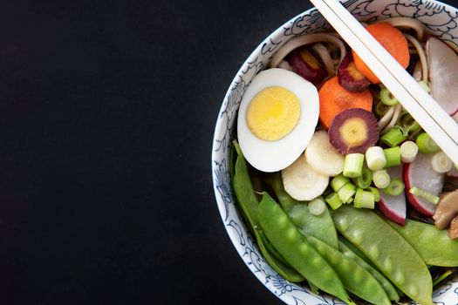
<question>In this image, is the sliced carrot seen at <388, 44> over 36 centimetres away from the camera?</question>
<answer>yes</answer>
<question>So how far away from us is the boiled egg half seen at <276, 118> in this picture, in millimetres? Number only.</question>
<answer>462</answer>
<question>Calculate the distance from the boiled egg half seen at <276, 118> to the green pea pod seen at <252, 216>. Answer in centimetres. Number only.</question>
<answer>5.4</answer>
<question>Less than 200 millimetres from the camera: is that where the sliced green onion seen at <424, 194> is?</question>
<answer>no</answer>
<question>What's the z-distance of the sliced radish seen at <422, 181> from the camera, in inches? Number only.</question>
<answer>18.2</answer>
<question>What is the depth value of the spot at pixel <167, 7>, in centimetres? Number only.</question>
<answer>51.5</answer>
